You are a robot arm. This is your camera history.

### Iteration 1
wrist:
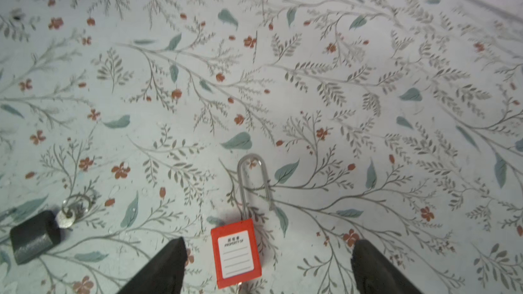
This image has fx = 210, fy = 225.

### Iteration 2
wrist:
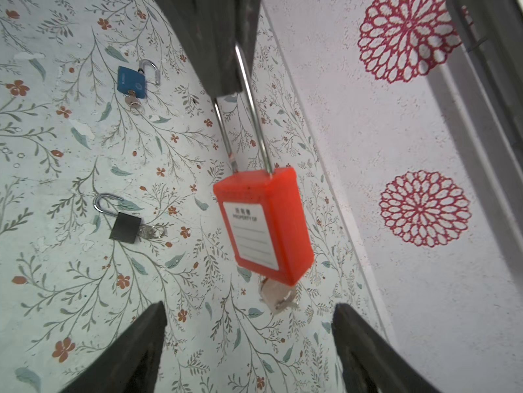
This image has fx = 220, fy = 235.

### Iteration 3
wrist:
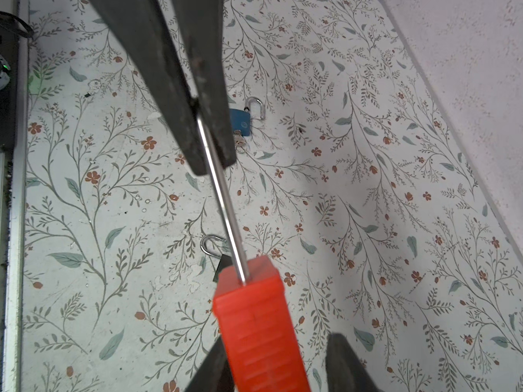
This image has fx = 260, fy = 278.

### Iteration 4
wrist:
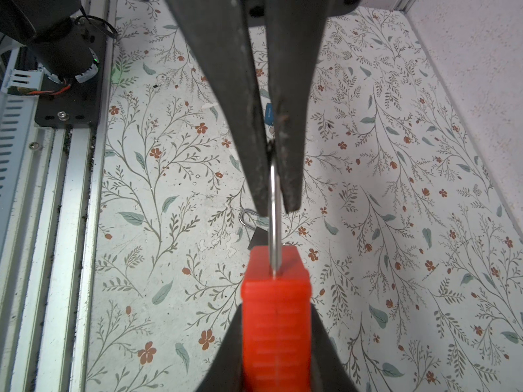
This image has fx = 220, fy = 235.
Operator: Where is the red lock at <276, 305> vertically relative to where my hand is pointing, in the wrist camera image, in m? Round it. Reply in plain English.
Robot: Target offset 0.03 metres up.
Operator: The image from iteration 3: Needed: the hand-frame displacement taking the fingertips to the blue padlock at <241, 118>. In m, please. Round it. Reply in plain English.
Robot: 0.06 metres left, 0.01 metres up and 0.34 metres forward.
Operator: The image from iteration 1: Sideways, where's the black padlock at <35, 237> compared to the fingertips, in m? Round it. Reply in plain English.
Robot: It's 0.20 metres left.
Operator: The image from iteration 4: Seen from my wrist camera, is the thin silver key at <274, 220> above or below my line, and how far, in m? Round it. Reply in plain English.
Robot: Should be 0.05 metres up.
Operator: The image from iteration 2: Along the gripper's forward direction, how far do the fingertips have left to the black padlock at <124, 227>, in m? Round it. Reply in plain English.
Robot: I'd say 0.17 metres.
